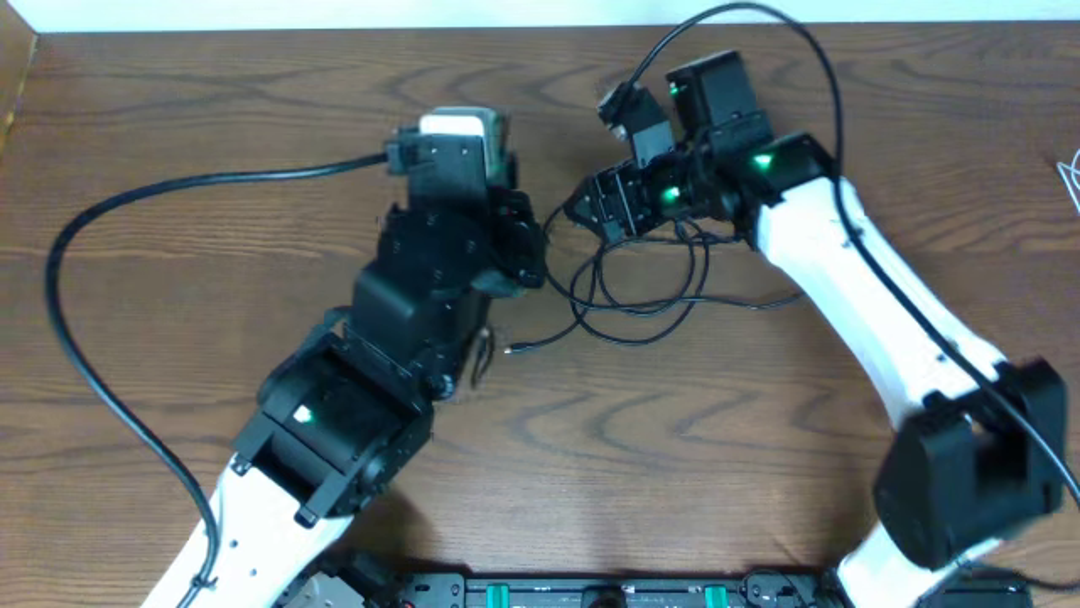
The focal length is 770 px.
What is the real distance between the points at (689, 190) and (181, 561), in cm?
47.3
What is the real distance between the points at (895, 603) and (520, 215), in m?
0.431
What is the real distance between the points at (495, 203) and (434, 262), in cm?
12.0
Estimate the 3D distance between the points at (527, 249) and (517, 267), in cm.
2.2
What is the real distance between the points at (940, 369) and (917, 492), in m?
0.074
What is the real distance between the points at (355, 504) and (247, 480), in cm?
5.9
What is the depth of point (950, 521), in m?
0.448
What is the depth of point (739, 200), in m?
0.567
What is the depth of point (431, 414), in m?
0.428
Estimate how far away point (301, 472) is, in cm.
40.0
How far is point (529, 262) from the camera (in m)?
0.512
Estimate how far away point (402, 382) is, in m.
0.417
